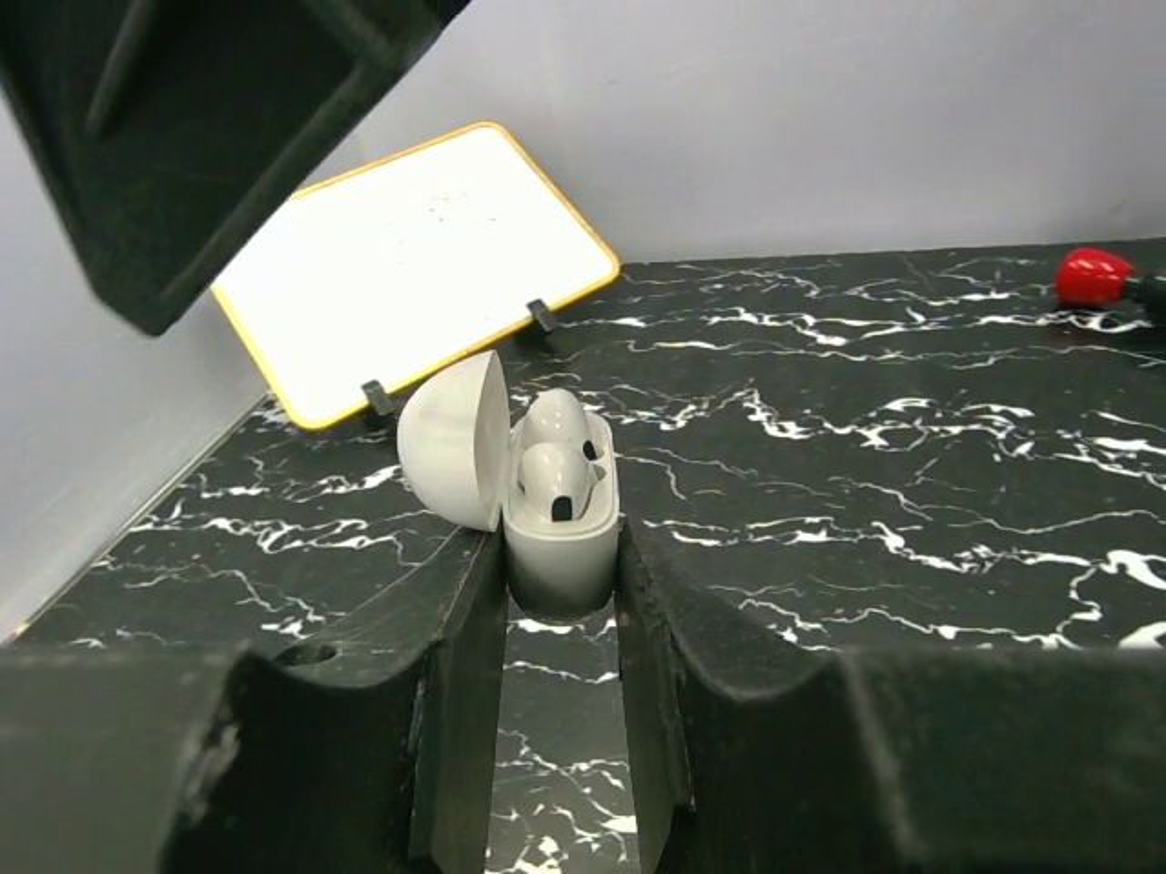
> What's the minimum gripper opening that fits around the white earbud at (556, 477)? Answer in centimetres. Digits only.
1.4
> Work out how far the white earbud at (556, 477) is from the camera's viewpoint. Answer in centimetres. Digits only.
12.4
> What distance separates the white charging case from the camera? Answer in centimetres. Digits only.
12.0
